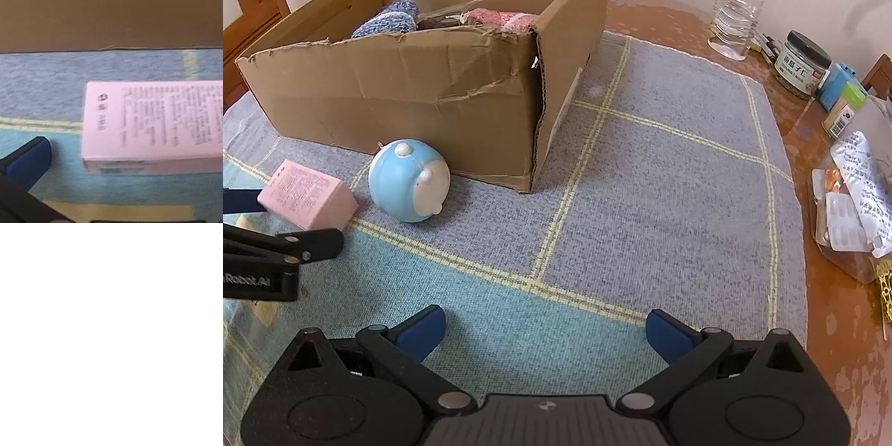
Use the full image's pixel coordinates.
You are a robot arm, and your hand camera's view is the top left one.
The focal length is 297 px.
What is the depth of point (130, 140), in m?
0.118
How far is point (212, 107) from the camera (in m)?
0.126
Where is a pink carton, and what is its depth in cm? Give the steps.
Pixel: (169, 125)
Edge pixels: (169, 81), (170, 174)
Span in the image = sqrt((170 - 169)^2 + (174 - 81)^2) = 93 px
True span: about 4.1 cm
Distance = focal length * true span / span in the image = 297 * 4.1 / 93 = 13.1 cm
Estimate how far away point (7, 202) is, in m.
0.067
